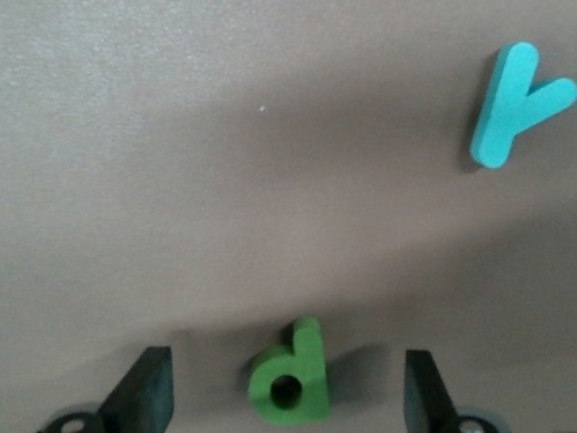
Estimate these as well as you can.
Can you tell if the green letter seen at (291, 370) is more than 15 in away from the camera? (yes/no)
no

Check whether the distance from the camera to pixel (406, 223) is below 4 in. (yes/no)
no

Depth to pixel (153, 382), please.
14.6 cm

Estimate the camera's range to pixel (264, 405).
16.5 cm

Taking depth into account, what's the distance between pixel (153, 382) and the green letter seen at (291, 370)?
4.0 cm

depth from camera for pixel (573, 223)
15.4 cm

